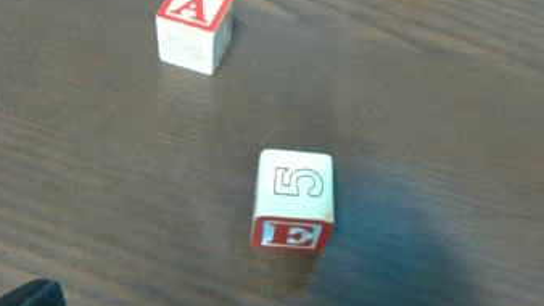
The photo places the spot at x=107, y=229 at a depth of 22.1 centimetres.
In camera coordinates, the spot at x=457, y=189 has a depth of 24.9 centimetres.
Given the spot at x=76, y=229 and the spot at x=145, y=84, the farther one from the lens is the spot at x=145, y=84.
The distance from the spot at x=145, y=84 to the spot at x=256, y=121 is 5.9 centimetres.
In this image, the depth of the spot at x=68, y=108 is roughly 25.2 centimetres.
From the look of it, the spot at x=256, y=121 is 25.9 centimetres from the camera.
